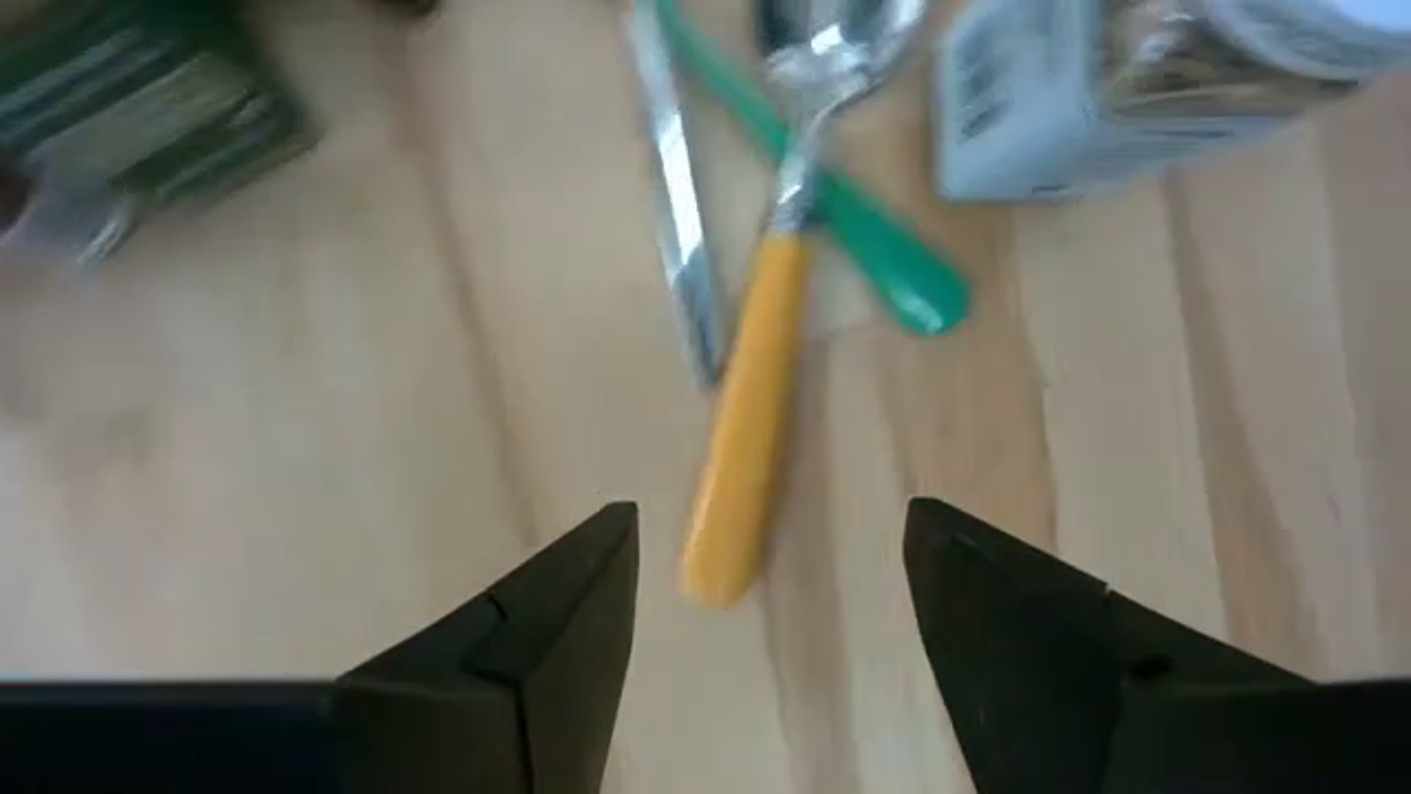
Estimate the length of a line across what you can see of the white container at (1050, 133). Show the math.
Real size ≈ 7.5 cm
Opposite edges: (938, 100), (1319, 100)
Apparent size = 1319 − 938 = 381 px
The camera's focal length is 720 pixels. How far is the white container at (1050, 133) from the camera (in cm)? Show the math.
Depth = focal length × real size ÷ apparent size = 720 × 7.5 ÷ 381 = 14.2 cm
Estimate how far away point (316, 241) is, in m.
0.18
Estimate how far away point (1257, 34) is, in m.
0.10
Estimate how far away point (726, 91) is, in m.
0.18
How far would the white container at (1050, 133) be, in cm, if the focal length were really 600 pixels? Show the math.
Depth = focal length × real size ÷ apparent size = 600 × 7.5 ÷ 381 = 11.8 cm
